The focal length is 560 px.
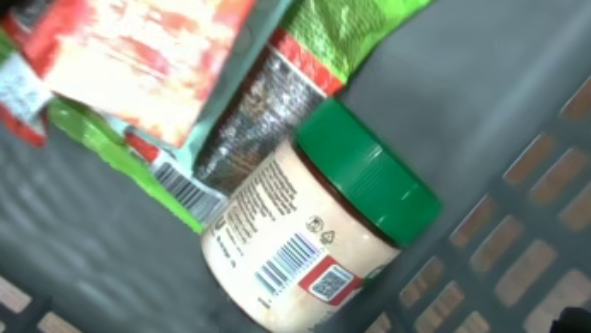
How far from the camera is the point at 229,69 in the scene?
21.5 cm

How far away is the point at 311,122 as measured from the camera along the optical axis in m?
0.22

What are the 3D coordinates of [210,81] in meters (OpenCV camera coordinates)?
(-0.029, -0.030, 0.190)

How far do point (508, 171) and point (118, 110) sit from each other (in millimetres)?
169

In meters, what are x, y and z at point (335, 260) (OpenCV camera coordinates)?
(0.015, 0.035, 0.210)

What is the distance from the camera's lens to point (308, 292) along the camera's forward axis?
21.5 centimetres

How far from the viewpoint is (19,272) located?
0.27m

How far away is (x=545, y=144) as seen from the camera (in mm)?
239

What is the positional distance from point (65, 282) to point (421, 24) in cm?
21.7

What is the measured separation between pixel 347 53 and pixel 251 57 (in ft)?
0.15

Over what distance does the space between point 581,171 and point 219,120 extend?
5.73 inches

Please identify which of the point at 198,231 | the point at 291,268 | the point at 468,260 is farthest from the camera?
the point at 198,231

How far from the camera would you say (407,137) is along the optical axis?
0.26m

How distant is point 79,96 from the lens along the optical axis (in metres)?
0.18

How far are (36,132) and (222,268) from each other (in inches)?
3.75

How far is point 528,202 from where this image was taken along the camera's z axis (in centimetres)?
22.8

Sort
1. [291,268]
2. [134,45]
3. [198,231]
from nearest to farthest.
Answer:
[134,45], [291,268], [198,231]

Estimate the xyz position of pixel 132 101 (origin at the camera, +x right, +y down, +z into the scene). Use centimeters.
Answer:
(-5.6, -2.2, 18.7)

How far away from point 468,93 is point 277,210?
4.35 inches

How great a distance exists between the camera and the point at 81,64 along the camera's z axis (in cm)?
18.1

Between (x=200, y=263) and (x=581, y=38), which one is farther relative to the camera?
(x=200, y=263)

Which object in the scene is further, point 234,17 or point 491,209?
point 491,209

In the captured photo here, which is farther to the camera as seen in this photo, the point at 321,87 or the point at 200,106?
the point at 321,87
